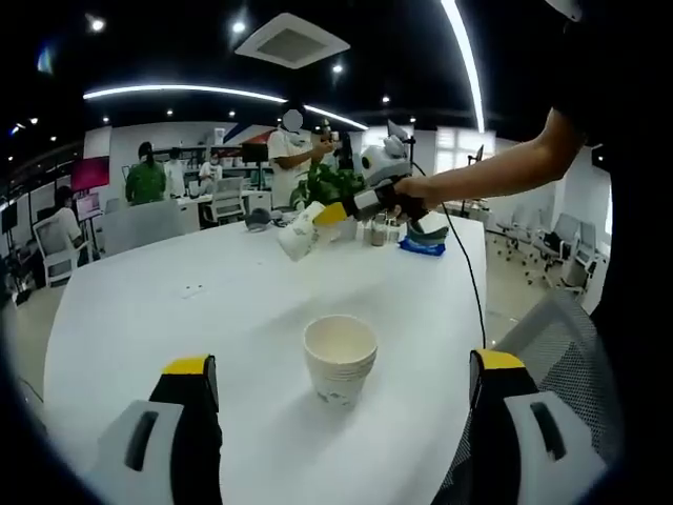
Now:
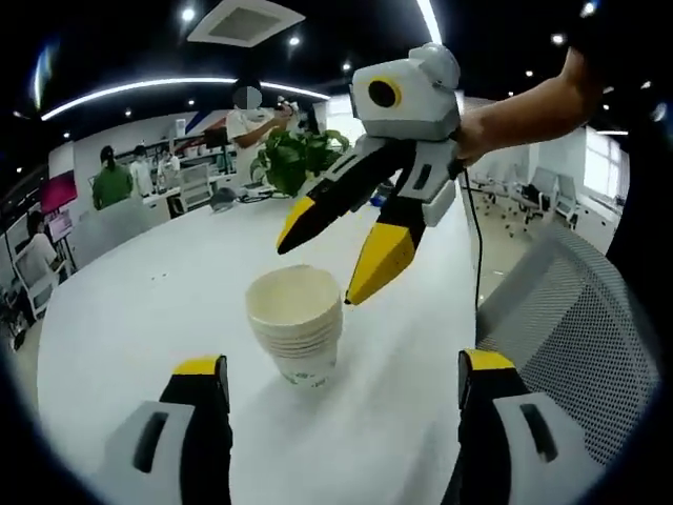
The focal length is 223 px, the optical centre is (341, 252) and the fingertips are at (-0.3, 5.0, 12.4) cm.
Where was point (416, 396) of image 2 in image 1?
[422, 419]
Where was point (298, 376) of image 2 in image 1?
[331, 395]
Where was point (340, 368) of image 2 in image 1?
[363, 393]
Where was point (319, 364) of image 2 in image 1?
[350, 388]
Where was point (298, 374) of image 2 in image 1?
[331, 394]
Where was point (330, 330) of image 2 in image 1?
[364, 365]
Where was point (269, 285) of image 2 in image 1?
[324, 326]
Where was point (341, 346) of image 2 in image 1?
[368, 376]
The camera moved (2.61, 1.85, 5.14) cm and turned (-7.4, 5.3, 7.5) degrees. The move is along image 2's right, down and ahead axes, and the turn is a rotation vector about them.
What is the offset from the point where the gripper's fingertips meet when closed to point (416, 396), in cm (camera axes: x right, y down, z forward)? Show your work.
Same point in image 1: (422, 419)
Lens distortion: too large to triangulate
Depth by eye ≈ 18.0 cm
Right of the camera ≈ 7.5 cm
Down from the camera ≈ 14.4 cm
Offset = (right, down, depth) − fingertips = (7.5, 14.4, 18.0) − (-0.3, 5.0, 12.4) = (7.8, 9.4, 5.6) cm
Is that point where the fingertips would close? no
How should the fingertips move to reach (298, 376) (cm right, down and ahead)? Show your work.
Same point in image 1: (331, 395)
Lens distortion: too large to triangulate
Depth by eye ≈ 16.3 cm
Right of the camera ≈ -3.7 cm
Down from the camera ≈ 10.3 cm
Offset = (right, down, depth) − fingertips = (-3.7, 10.3, 16.3) − (-0.3, 5.0, 12.4) = (-3.4, 5.3, 3.9) cm
Is that point where the fingertips would close? no
